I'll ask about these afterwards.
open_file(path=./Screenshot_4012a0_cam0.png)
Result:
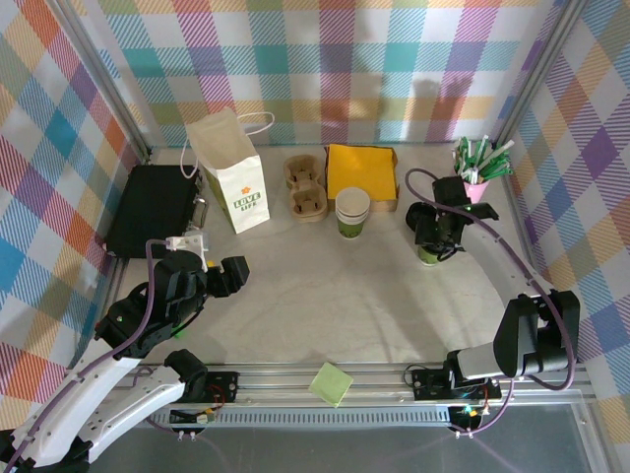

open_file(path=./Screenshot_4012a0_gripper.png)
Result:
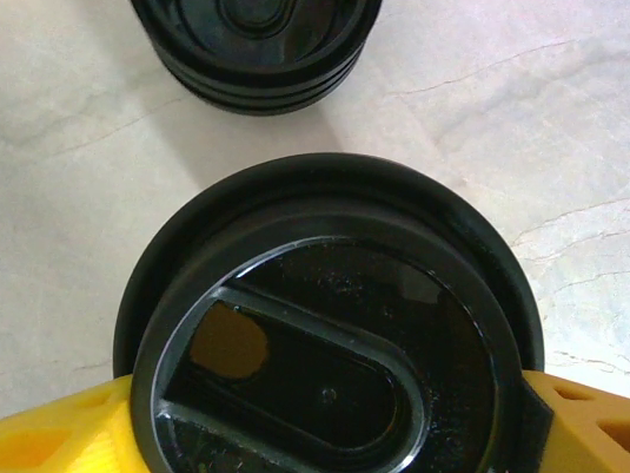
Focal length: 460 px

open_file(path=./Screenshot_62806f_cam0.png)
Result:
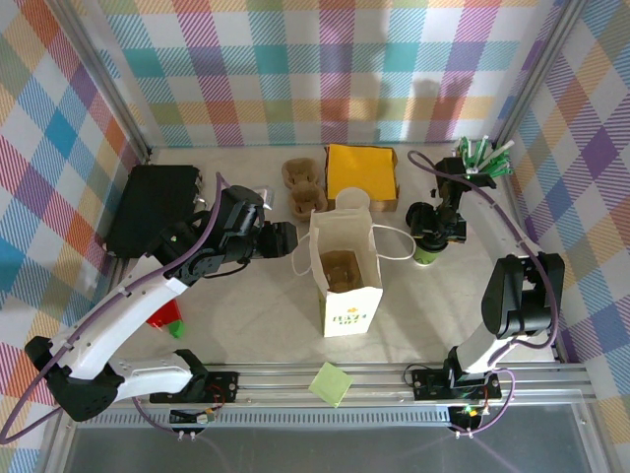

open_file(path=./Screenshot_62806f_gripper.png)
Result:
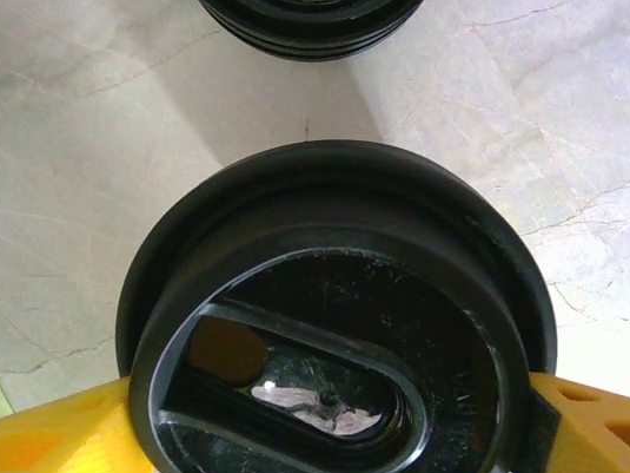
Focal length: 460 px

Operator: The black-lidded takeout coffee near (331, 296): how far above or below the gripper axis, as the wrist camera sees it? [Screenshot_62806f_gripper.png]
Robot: up by 27 millimeters
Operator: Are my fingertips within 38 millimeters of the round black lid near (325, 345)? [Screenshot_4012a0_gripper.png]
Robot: yes
